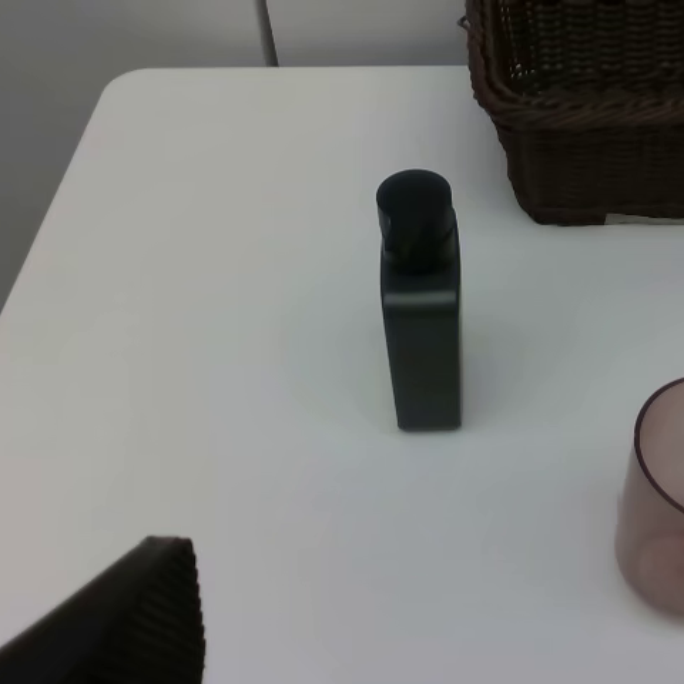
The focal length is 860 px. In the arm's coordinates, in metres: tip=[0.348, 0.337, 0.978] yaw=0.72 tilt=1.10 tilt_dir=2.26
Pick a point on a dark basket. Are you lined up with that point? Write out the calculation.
Dark basket: at (671, 143)
Going straight down, the gripper lands: below the image
Error right in the image ≈ 0.127 m
Error up in the image ≈ 0.326 m
Image right, in the arm's axes = (cos(yaw), sin(yaw)) = (cos(0.72), sin(0.72)) = (0.752, 0.659)
Image up, in the arm's axes = (-sin(yaw), cos(yaw)) = (-0.659, 0.752)
Move = error right · image right + error up · image up = 0.127 · (0.752, 0.659) + 0.326 · (-0.659, 0.752) = (-0.119, 0.329) m
Goal = tip + move = (0.348, 0.337) + (-0.119, 0.329) = (0.229, 0.666) m
Length of the move = √((-0.119)² + 0.329²) = 0.350 m
Lined up (within 0.02 m)? 0.350 ≥ 0.02, so no
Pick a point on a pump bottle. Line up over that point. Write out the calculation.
Pump bottle: at (418, 305)
Going straight down, the gripper lands: below the image
Error right in the image ≈ -0.007 m
Error up in the image ≈ 0.183 m
Image right, in the arm's axes = (cos(yaw), sin(yaw)) = (cos(0.72), sin(0.72)) = (0.752, 0.659)
Image up, in the arm's axes = (-sin(yaw), cos(yaw)) = (-0.659, 0.752)
Move = error right · image right + error up · image up = -0.007 · (0.752, 0.659) + 0.183 · (-0.659, 0.752) = (-0.126, 0.133) m
Goal = tip + move = (0.348, 0.337) + (-0.126, 0.133) = (0.222, 0.470) m
Length of the move = √((-0.126)² + 0.133²) = 0.183 m
Lined up before moving (within 0.02 m)? 0.183 ≥ 0.02, so no
